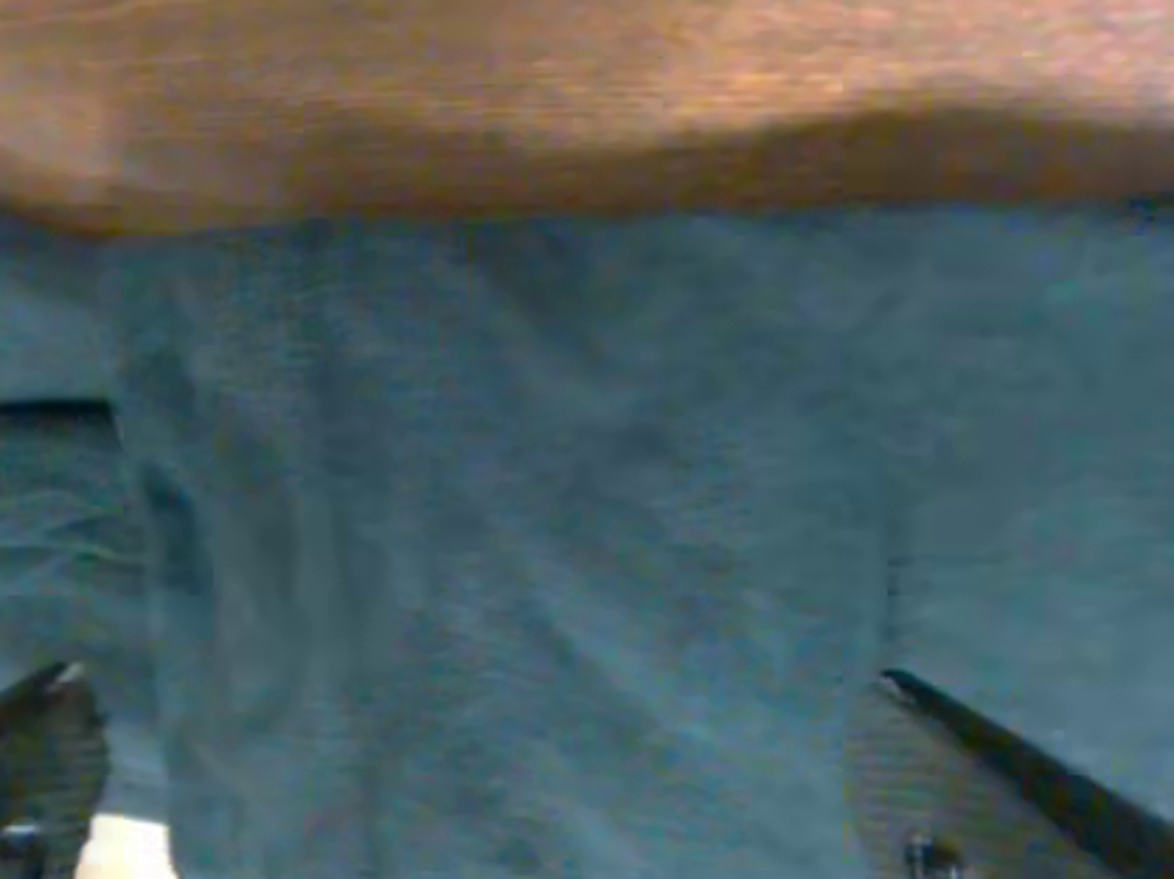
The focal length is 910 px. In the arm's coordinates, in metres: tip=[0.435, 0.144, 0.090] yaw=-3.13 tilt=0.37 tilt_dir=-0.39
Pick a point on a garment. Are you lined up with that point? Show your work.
Garment: at (478, 512)
Where the gripper would land: (641, 420)
Gap right in the picture ~ -0.032 m
Gap up in the picture ~ -0.023 m
Picture right, in the arm's axes = (cos(yaw), sin(yaw)) = (cos(-3.13), sin(-3.13)) = (-1.000, -0.012)
Picture up, in the arm's axes = (-sin(yaw), cos(yaw)) = (0.012, -1.000)
Move = gap right * picture right + gap up * picture up = -0.032 * (-1.000, -0.012) + (-0.023) * (0.012, -1.000) = (0.032, 0.023) m
Goal = tip + move = (0.435, 0.144) + (0.032, 0.023) = (0.467, 0.167) m
Distance to move = sqrt(0.032**2 + 0.023**2) = 0.039 m
Lined up (within 0.02 m)? 0.039 >= 0.02, so no
